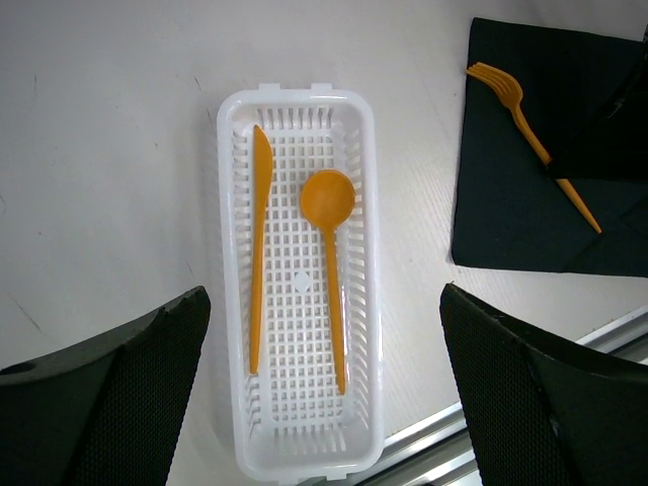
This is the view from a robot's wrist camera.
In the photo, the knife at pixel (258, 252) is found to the left of the gripper.
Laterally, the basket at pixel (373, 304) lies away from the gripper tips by 1.4 inches right.
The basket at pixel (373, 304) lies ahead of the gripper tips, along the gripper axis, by 2.6 inches.
